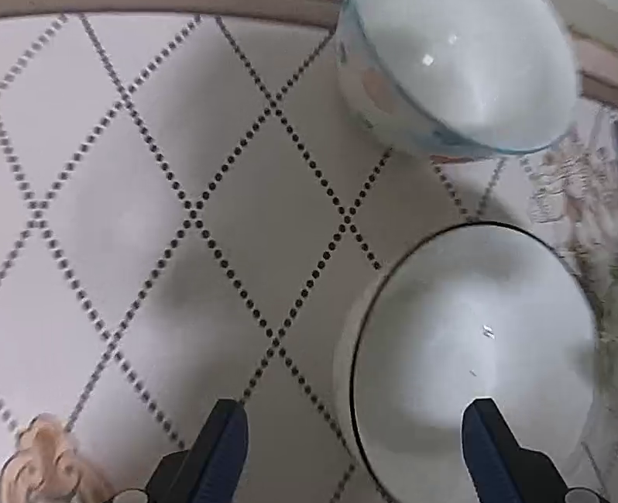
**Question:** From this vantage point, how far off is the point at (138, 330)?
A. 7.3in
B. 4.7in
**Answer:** A.

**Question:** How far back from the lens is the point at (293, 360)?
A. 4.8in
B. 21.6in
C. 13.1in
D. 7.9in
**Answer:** D.

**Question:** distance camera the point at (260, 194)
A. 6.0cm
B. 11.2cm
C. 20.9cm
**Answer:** C.

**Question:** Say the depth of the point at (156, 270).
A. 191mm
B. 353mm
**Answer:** A.

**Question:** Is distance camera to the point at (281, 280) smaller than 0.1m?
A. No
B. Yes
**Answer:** A.

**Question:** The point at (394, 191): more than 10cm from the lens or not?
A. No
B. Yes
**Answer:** B.

